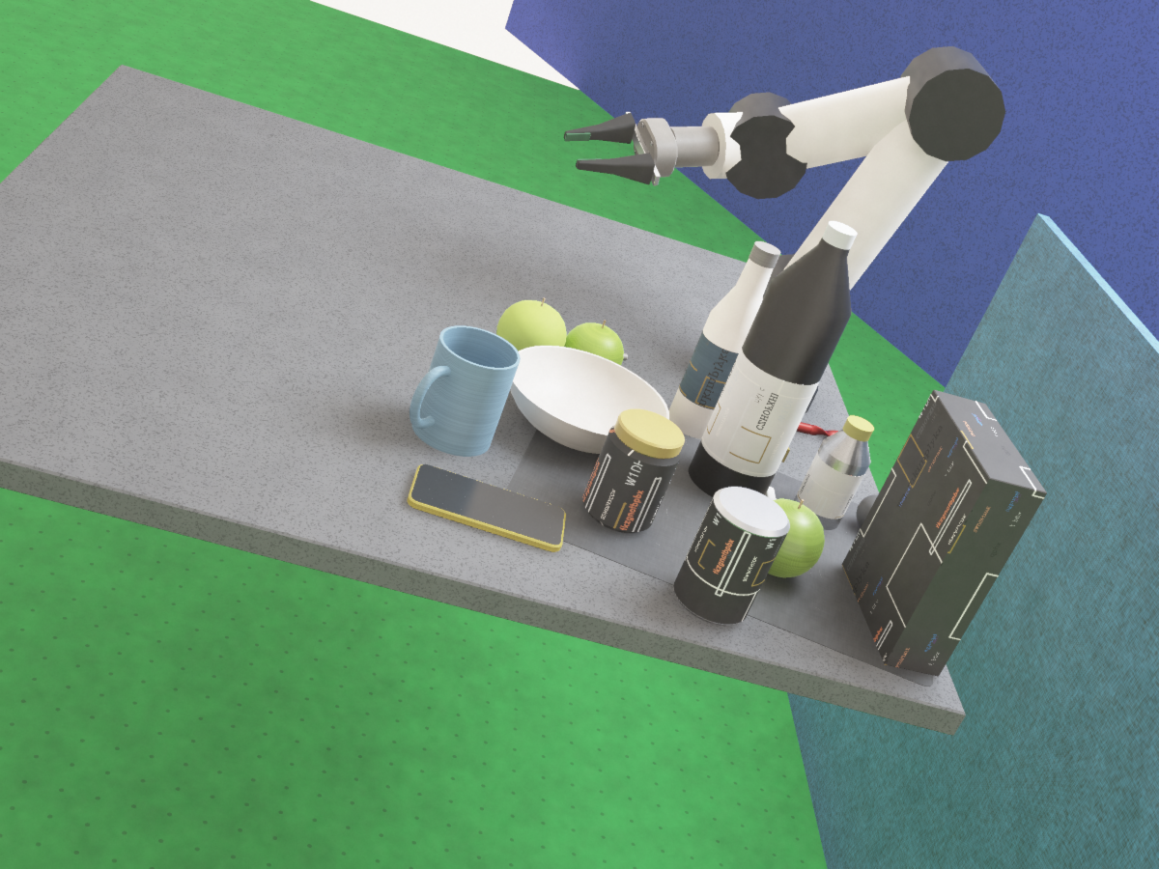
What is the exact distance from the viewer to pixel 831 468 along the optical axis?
4.825ft

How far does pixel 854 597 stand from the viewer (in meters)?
1.402

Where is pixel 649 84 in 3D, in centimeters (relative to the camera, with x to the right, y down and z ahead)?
(26.9, -134.7, 535.4)

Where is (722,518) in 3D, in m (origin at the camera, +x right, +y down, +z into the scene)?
(0.127, 0.075, 1.233)

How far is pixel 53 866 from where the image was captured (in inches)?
68.85

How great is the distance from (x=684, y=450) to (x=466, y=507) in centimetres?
34.7

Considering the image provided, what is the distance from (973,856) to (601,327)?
85.8cm

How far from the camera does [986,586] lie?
127.6cm

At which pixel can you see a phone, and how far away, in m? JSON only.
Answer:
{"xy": [488, 508], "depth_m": 1.301}

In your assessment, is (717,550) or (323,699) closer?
(717,550)

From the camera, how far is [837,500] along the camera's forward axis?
1.485 meters

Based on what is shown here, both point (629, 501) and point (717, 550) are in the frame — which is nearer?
point (717, 550)

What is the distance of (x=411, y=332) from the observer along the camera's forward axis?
1.578 m

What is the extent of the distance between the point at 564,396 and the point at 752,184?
0.374 meters

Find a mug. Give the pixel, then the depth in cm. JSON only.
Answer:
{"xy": [464, 391], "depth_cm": 134.5}

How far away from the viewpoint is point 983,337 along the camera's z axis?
220.8cm

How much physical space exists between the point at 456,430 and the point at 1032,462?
95.3 cm

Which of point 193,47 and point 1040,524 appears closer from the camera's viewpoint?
point 1040,524

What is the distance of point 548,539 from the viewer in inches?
50.79
